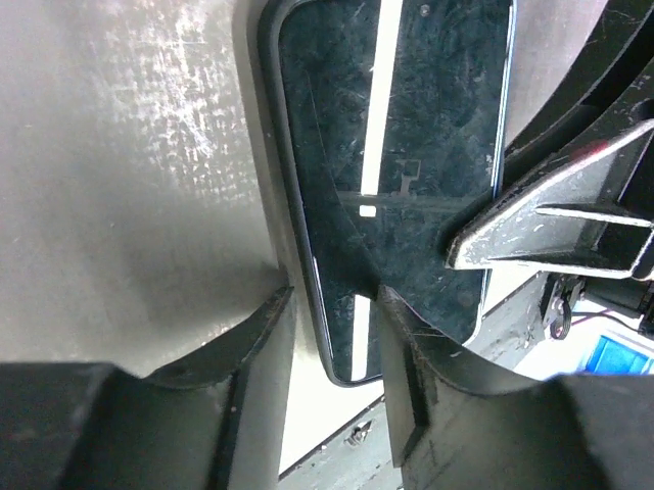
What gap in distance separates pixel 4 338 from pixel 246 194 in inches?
2.74

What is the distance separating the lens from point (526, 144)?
0.506ft

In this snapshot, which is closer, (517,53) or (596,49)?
(596,49)

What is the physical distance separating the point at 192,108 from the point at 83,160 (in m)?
0.029

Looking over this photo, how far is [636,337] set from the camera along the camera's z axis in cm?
70.6

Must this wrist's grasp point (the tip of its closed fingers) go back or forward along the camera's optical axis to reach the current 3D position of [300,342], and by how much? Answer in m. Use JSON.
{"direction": "forward", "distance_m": 0.019}

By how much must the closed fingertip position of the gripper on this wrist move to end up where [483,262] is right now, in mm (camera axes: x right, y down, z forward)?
(57, -13, 2)

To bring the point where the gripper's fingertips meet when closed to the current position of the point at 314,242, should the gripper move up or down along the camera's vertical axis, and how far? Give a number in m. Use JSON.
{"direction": "up", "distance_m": 0.020}

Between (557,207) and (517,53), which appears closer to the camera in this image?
(557,207)

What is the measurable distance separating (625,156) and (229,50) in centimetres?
14.1

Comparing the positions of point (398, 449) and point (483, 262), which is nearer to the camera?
point (398, 449)

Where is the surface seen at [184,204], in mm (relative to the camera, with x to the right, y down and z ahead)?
(-41, -11, 110)

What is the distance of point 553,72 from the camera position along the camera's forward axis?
229mm

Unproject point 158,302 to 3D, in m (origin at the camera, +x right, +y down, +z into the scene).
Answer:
(-0.051, 0.017, 0.116)

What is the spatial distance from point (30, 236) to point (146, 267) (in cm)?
2.8

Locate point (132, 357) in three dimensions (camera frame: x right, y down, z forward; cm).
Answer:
(-5.9, 3.3, 11.7)

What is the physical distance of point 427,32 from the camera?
0.119m

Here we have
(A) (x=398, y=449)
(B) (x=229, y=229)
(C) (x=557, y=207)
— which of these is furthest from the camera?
(C) (x=557, y=207)

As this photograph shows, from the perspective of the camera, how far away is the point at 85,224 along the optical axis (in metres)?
0.095

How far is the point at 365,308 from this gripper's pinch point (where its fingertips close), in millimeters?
16

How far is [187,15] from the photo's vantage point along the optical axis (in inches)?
3.63

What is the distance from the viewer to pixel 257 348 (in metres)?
0.088

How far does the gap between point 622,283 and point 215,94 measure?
0.443m

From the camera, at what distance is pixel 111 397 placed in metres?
0.037

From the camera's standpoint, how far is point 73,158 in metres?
0.088

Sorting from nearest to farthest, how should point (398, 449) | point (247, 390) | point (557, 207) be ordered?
point (247, 390)
point (398, 449)
point (557, 207)

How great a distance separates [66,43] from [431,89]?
0.322 feet
